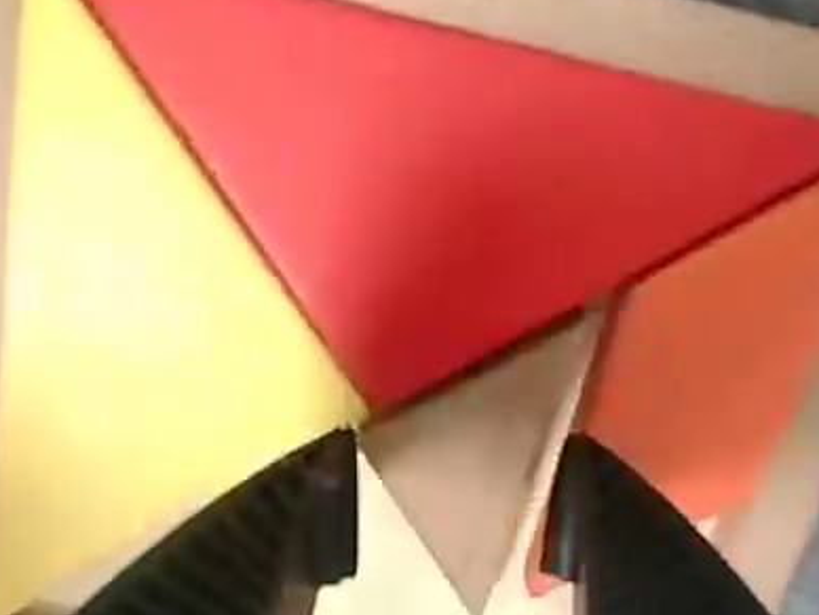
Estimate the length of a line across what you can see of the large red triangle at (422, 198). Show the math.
Physical span ~ 4.8 cm
Edges: (371, 405), (464, 32)
Apparent span = sqrt((464 - 371)**2 + (405 - 32)**2) = 384 px
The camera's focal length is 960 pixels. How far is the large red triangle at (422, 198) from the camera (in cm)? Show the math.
Depth = focal length * physical span / apparent span = 960 * 4.8 / 384 = 12.0 cm
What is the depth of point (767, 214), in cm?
11.4
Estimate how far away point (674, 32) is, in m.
0.109
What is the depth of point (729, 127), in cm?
11.1
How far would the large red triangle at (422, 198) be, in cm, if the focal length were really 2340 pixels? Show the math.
Depth = focal length * physical span / apparent span = 2340 * 4.8 / 384 = 29.2 cm
